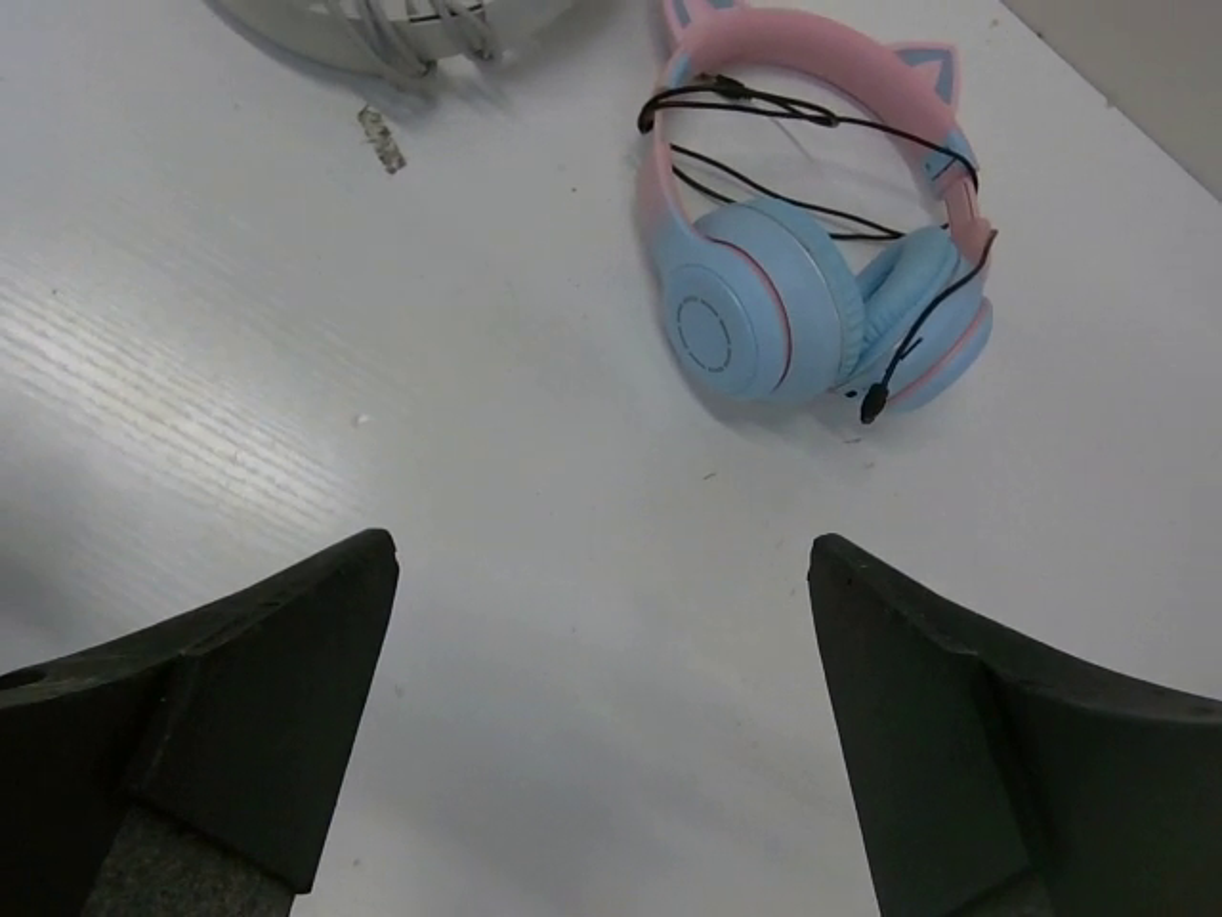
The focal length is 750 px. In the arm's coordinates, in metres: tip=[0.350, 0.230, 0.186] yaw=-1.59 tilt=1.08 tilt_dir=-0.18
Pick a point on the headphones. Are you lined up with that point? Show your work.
Headphones: at (774, 323)
Going straight down, the gripper lands at: (497, 571)
Gap right in the image ≈ 0.092 m
Gap up in the image ≈ 0.093 m
Image right, in the arm's axes = (cos(yaw), sin(yaw)) = (cos(-1.59), sin(-1.59)) = (-0.019, -1.000)
Image up, in the arm's axes = (-sin(yaw), cos(yaw)) = (1.000, -0.019)
Move = gap right × image right + gap up × image up = 0.092 × (-0.019, -1.000) + 0.093 × (1.000, -0.019) = (0.091, -0.094) m
Goal = tip + move = (0.350, 0.230) + (0.091, -0.094) = (0.441, 0.136) m
Distance to move = √(0.091² + (-0.094)²) = 0.131 m
Lined up (within 0.02 m)? 0.131 ≥ 0.02, so no
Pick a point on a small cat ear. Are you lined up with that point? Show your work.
Small cat ear: at (936, 62)
Going straight down, the gripper lands at: (497, 571)
Gap right in the image ≈ 0.216 m
Gap up in the image ≈ 0.266 m
Image right, in the arm's axes = (cos(yaw), sin(yaw)) = (cos(-1.59), sin(-1.59)) = (-0.019, -1.000)
Image up, in the arm's axes = (-sin(yaw), cos(yaw)) = (1.000, -0.019)
Move = gap right × image right + gap up × image up = 0.216 × (-0.019, -1.000) + 0.266 × (1.000, -0.019) = (0.262, -0.221) m
Goal = tip + move = (0.350, 0.230) + (0.262, -0.221) = (0.612, 0.009) m
Distance to move = √(0.262² + (-0.221)²) = 0.343 m
Lined up (within 0.02 m)? 0.343 ≥ 0.02, so no
